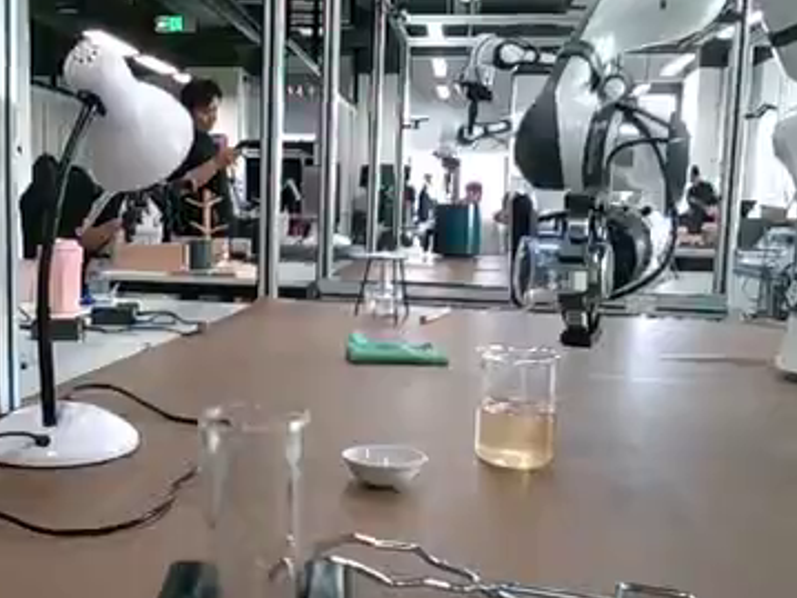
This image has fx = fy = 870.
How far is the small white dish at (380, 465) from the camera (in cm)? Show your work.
True span ≈ 5.5 cm
Opposite edges: (349, 466), (420, 466)
Span in pixels = 420 - 349 = 71 px
Distance = focal length × true span / span in pixels = 870 × 5.5 / 71 = 67.4 cm
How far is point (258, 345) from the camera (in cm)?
139.0
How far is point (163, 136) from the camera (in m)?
0.803
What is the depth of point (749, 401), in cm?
104.8
